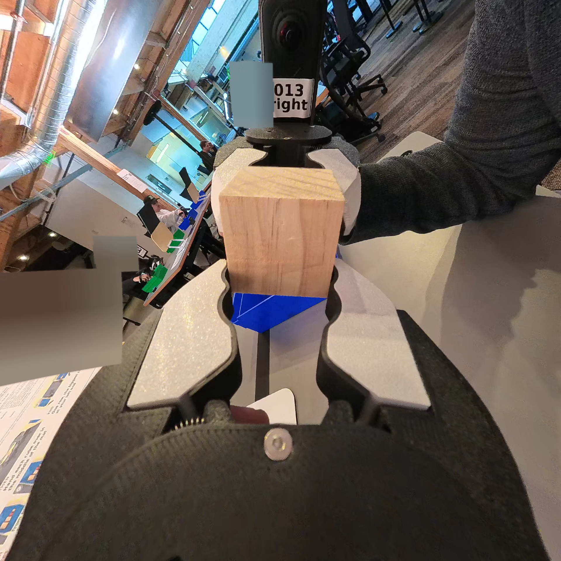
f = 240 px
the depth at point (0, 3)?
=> 2.26 m
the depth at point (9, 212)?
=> 3.81 m
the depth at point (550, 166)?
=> 0.27 m
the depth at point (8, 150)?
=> 3.63 m
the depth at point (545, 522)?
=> 0.20 m
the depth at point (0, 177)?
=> 2.82 m
